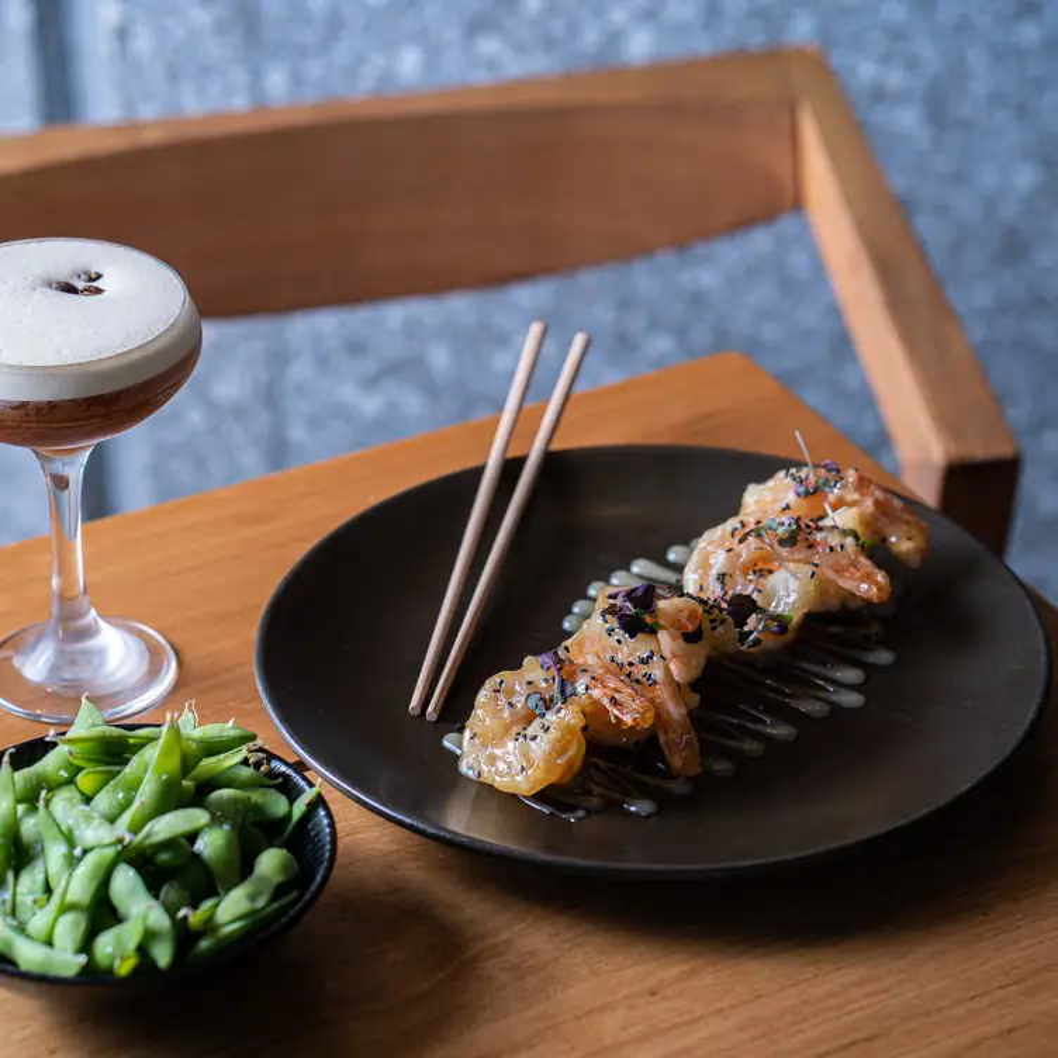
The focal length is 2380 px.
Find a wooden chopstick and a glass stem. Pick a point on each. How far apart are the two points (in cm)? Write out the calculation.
Wooden chopstick: at (511, 519), depth ≈ 92.6 cm
Glass stem: at (68, 545), depth ≈ 86.5 cm
Gap across the image ≈ 16.1 cm
Depth gap = 92.6 - 86.5 = 6.1 cm
Straight-line distance = sqrt(gap across the image^2 + depth gap^2) = sqrt(16.1^2 + 6.1^2) = 17.2 cm
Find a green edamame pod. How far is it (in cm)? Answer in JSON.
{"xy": [149, 909], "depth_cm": 70.5}
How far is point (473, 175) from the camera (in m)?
1.237
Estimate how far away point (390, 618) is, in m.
0.888
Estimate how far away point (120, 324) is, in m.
0.819
